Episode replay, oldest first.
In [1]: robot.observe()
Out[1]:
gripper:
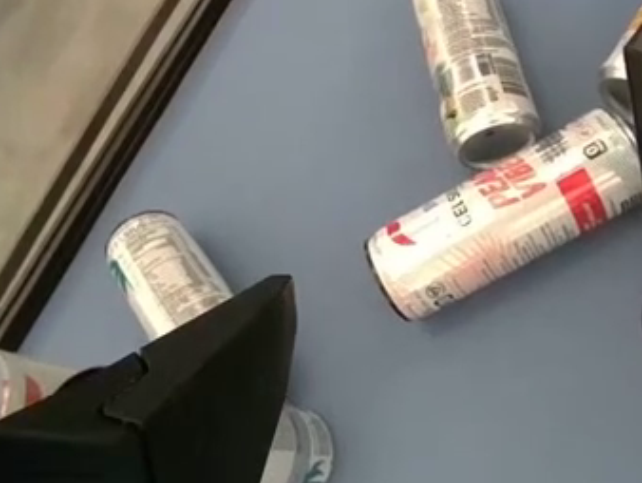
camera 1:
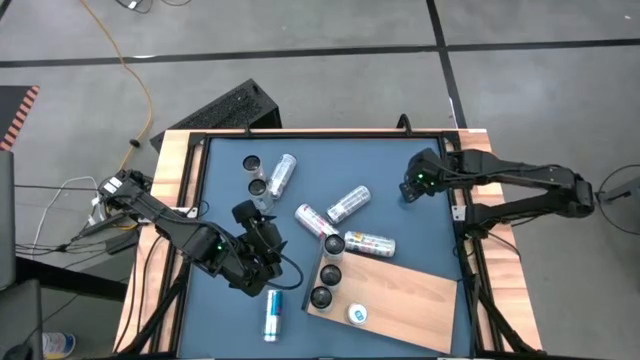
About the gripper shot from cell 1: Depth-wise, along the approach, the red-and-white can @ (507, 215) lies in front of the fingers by 20 centimetres.
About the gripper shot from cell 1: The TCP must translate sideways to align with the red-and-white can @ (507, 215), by 4 centimetres right.
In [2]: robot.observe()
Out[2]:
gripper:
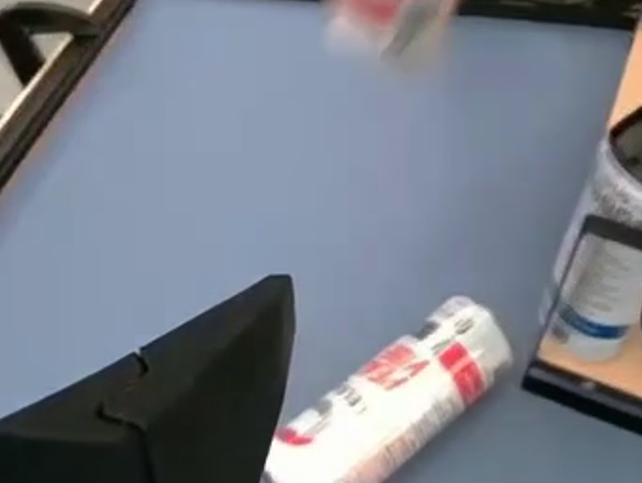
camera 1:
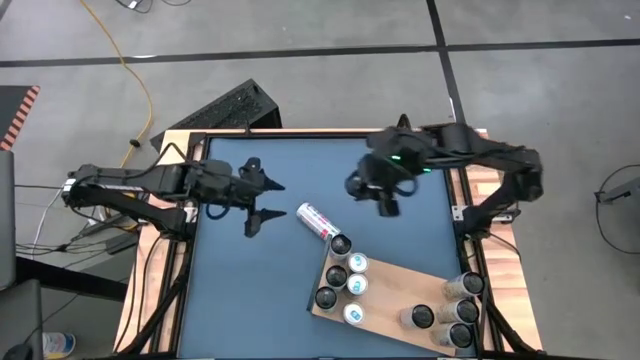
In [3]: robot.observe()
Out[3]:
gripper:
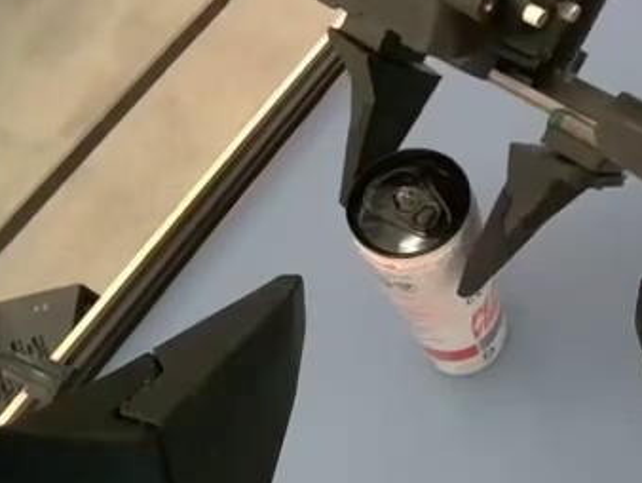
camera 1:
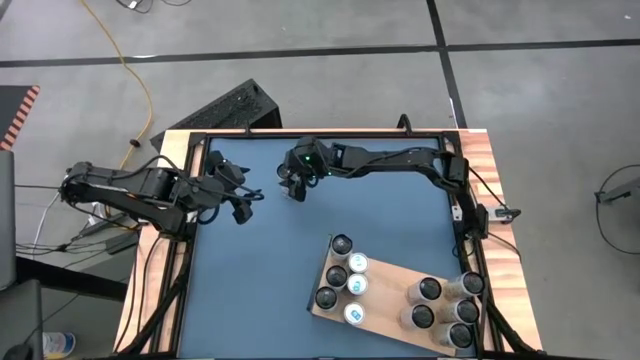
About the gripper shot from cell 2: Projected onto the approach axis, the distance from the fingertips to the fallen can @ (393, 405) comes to 18 centimetres.
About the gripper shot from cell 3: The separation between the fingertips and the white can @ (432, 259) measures 15 centimetres.
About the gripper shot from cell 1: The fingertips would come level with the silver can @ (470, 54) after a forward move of 28 centimetres.
